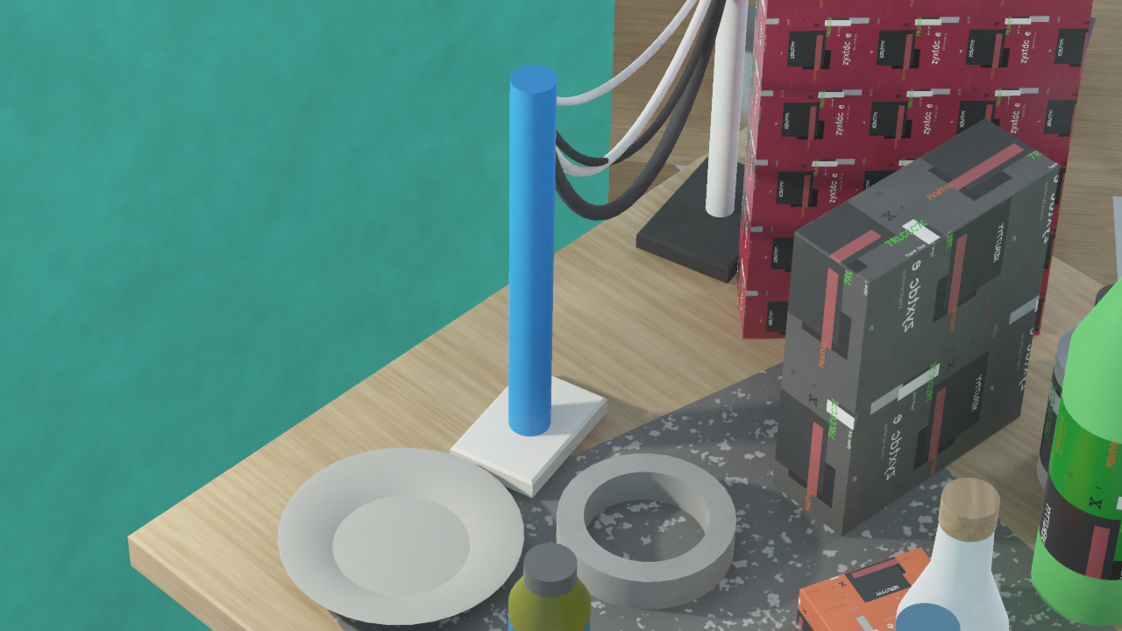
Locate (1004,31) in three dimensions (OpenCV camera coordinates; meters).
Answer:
(0.267, -0.171, 1.845)

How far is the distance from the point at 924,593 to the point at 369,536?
0.396 meters

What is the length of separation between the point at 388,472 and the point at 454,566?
0.276 ft

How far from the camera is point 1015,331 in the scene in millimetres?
1888

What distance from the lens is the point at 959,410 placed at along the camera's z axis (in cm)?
189.1

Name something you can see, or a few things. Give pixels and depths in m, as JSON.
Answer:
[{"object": "box", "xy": [912, 323], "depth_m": 1.793}]

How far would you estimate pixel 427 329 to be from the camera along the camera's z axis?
2326 millimetres

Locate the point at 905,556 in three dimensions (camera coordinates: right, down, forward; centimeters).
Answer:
(20.4, 14.3, 182.0)

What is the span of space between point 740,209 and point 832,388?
298mm

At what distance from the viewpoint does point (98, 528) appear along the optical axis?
7.028ft

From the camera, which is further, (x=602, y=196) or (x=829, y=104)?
(x=602, y=196)

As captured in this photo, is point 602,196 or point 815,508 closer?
point 815,508

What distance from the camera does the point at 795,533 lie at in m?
1.874

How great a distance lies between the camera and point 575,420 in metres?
1.924

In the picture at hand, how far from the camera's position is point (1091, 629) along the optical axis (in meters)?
1.818

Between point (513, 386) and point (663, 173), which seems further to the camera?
point (663, 173)

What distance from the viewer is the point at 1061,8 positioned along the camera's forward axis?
1835 mm

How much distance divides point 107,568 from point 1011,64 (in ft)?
2.456
